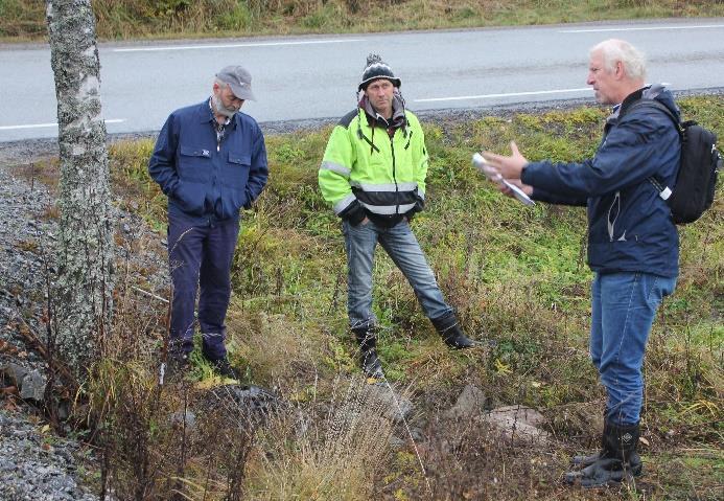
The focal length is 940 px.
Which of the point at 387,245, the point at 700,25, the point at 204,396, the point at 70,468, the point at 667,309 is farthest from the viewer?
the point at 700,25

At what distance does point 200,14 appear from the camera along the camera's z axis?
14.4 meters

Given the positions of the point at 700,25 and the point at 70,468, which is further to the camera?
the point at 700,25

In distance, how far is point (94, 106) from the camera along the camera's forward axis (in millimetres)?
4906

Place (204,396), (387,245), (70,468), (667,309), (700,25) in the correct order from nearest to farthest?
(70,468), (204,396), (387,245), (667,309), (700,25)

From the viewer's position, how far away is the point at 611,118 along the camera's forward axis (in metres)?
4.48

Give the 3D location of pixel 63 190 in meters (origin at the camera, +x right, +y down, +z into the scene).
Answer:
(-1.56, -0.31, 4.93)

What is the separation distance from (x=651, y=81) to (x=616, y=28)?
136 inches

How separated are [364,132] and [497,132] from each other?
4.05 meters

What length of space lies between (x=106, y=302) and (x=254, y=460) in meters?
1.10

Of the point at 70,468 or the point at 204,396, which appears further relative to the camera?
the point at 204,396

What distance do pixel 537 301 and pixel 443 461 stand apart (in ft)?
11.3

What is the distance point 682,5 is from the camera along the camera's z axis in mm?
16969

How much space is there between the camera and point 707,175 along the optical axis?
14.4ft

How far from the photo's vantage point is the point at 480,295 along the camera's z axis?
22.6 feet

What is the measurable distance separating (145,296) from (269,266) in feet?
4.25

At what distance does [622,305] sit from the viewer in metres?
4.49

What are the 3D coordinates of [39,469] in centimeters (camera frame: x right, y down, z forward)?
(-141, 95, 412)

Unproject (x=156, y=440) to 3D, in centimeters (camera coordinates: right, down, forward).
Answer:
(-97, 89, 443)

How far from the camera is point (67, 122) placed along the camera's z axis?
4.86 meters

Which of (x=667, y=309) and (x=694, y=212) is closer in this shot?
(x=694, y=212)

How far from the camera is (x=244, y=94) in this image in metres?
5.38

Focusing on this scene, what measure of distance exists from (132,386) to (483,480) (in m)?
1.69
